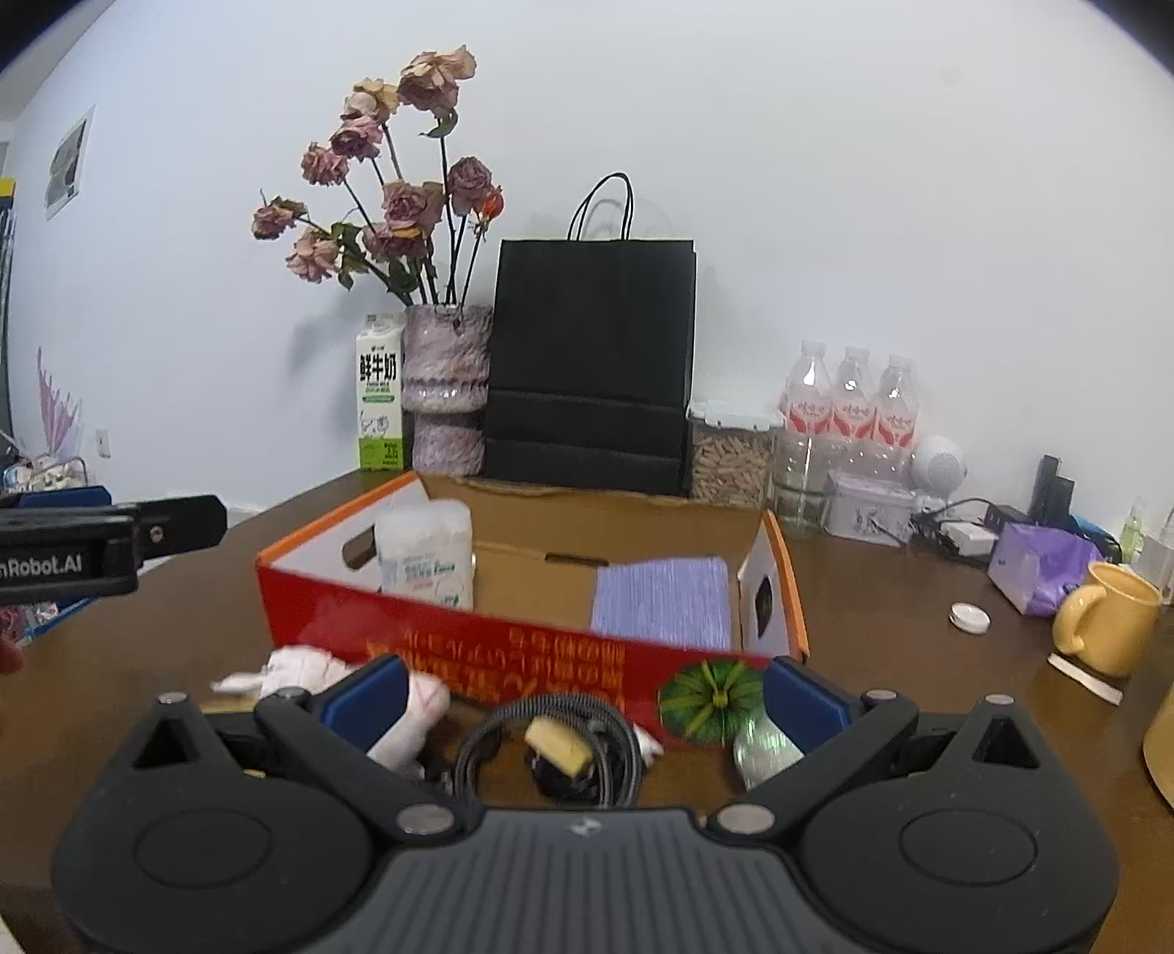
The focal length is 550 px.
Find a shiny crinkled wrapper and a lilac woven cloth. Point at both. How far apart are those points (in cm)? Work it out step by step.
Shiny crinkled wrapper: pixel (764, 749), depth ≈ 22.0 cm
Lilac woven cloth: pixel (661, 602), depth ≈ 36.2 cm
Gap in the image plane ≈ 5.7 cm
Depth gap = 36.2 - 22.0 = 14.2 cm
Total distance = √(gap in the image plane² + depth gap²) = √(5.7² + 14.2²) = 15.3 cm
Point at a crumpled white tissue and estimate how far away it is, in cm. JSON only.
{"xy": [309, 672], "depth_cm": 27.8}
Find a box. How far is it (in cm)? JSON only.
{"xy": [514, 646], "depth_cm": 26.8}
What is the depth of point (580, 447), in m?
0.673
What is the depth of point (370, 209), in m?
0.739
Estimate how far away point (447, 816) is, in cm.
5.6
